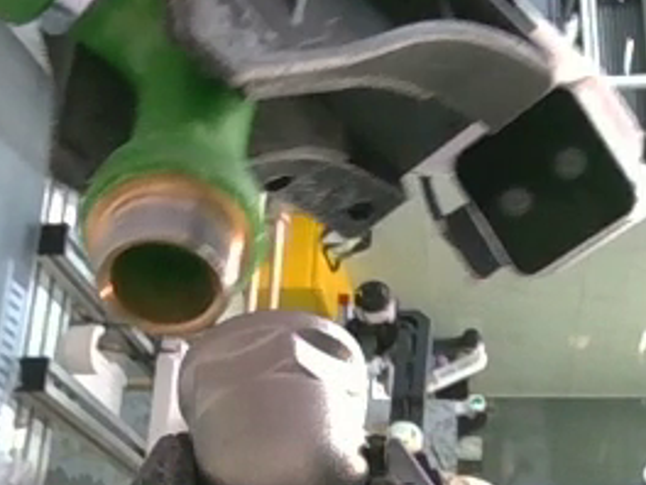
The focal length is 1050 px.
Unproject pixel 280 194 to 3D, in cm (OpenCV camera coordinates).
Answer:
(-1.1, -1.1, 26.2)

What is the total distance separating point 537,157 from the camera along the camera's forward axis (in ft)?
0.96

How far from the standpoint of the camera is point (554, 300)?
4978 millimetres

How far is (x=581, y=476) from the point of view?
16.603 ft

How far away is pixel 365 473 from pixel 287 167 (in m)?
0.13

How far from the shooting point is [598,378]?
5248 mm

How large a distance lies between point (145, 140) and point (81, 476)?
0.86 m

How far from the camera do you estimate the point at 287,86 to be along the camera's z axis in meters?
0.19

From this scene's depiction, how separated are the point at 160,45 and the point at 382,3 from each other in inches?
2.76

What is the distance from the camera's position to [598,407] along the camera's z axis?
5.22 meters

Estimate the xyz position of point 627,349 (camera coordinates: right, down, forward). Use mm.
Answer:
(1481, 524, 5122)

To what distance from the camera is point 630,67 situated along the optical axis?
4.53 m

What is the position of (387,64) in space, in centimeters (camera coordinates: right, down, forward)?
(1.3, -3.6, 22.0)

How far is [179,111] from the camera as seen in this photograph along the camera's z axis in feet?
0.57

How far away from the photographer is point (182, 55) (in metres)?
0.18
